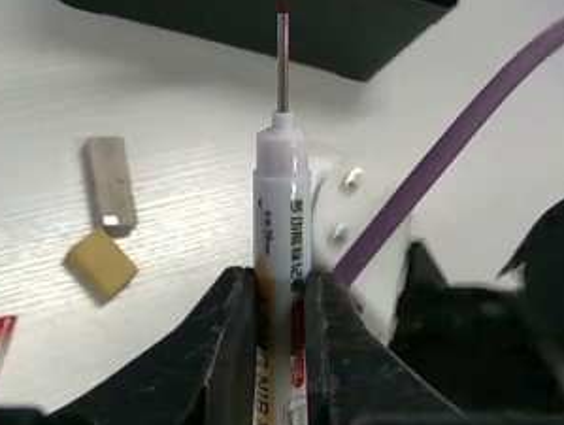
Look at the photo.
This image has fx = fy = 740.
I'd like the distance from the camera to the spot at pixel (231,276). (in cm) 13.7 centimeters.
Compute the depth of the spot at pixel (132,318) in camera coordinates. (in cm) 39.6 centimeters.
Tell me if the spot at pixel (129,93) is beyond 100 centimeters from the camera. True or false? False.
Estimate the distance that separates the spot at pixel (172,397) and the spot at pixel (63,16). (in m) 0.409 meters.
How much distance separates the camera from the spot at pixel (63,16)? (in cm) 44.9 centimeters.
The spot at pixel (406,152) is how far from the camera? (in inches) 21.0 inches.
